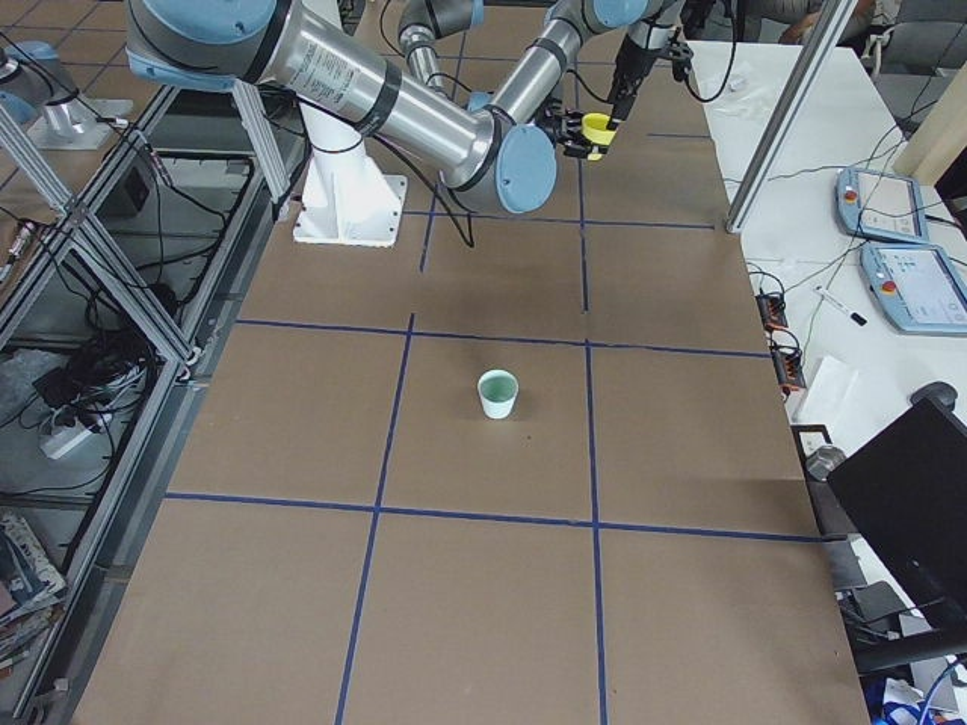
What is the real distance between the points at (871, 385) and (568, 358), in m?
0.720
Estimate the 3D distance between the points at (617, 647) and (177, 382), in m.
1.849
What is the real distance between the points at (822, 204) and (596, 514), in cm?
127.4
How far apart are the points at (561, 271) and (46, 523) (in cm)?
175.8
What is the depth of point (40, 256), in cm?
144.0
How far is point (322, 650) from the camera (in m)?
0.894
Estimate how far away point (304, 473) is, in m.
1.063
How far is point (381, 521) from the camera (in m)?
1.011
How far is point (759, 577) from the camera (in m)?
0.956
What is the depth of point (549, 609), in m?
0.929
